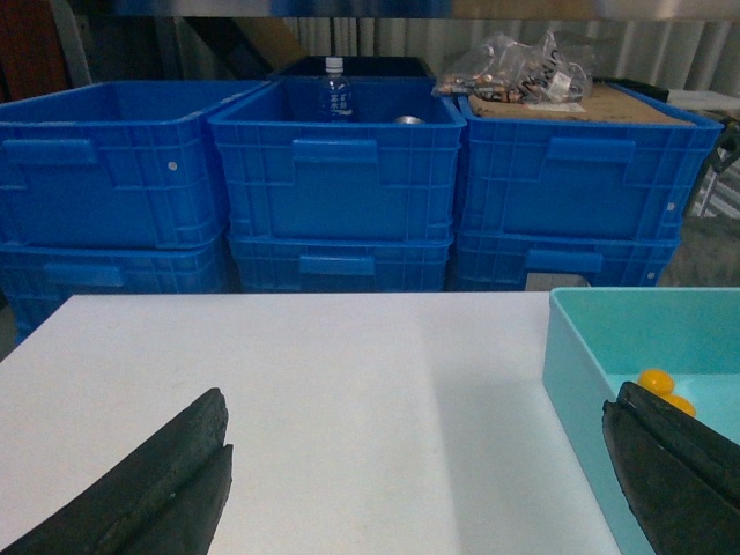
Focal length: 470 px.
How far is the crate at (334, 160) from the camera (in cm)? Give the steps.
Physical span ≈ 29.2 cm
Opposite edges: (223, 160), (456, 160)
Apparent span = 456 - 223 = 233 px
Distance from the camera = focal length · physical span / apparent span = 470 · 29.2 / 233 = 58.9 cm
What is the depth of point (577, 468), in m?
0.382
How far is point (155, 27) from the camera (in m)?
1.110
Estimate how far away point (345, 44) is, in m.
1.914
